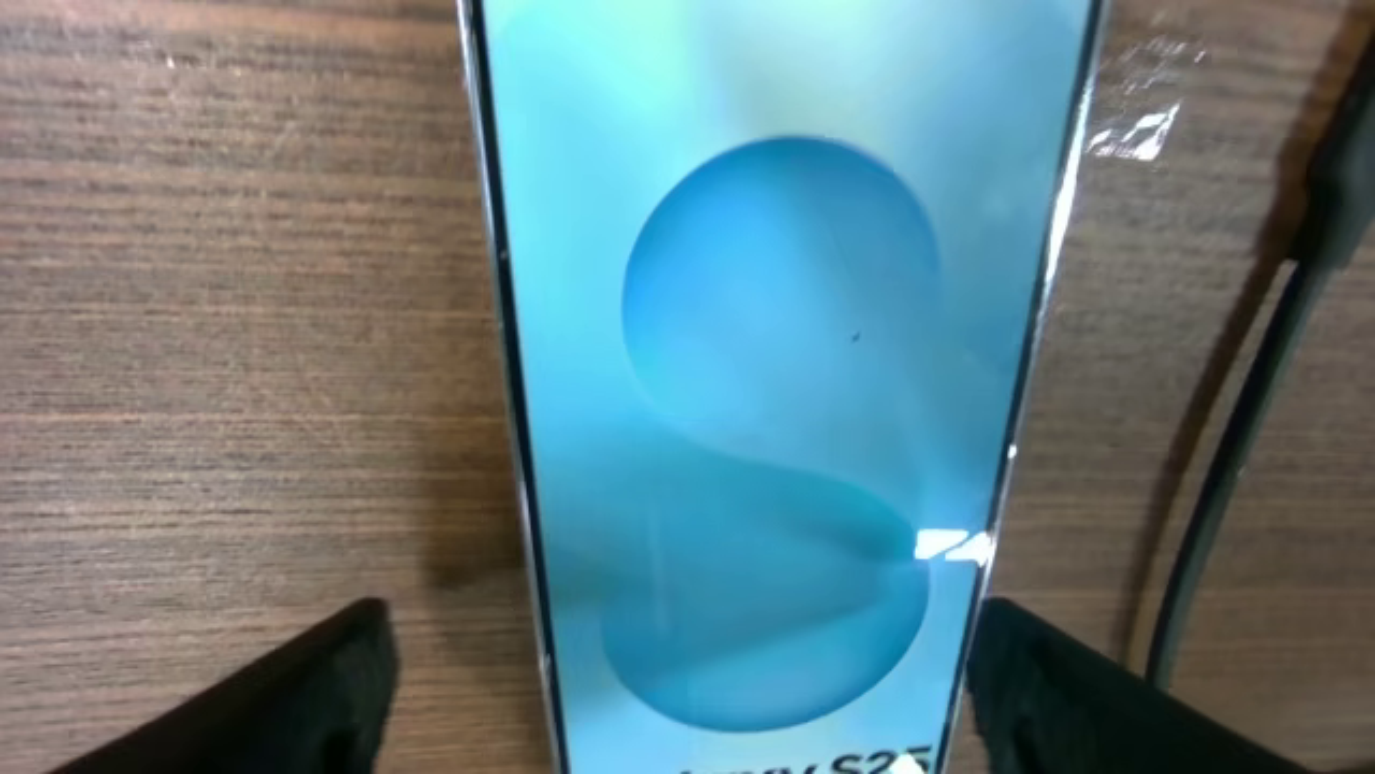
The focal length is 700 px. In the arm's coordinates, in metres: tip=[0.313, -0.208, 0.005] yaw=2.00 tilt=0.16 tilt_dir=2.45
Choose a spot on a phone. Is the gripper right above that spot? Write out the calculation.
Phone: pixel (774, 366)
Spot straight below the gripper: (679, 626)
Gap right in the image ~ 0.011 m
Gap up in the image ~ 0.038 m
Image right, in the arm's axes = (cos(yaw), sin(yaw)) = (cos(2.00), sin(2.00)) = (-0.416, 0.909)
Image up, in the arm's axes = (-sin(yaw), cos(yaw)) = (-0.909, -0.416)
Move = gap right * image right + gap up * image up = 0.011 * (-0.416, 0.909) + 0.038 * (-0.909, -0.416) = (-0.039, -0.006) m
New position = tip + move = (0.313, -0.208) + (-0.039, -0.006) = (0.274, -0.214) m
Length of the move = sqrt((-0.039)**2 + (-0.006)**2) = 0.039 m
Lined up (within 0.02 m)? 0.039 >= 0.02, so no
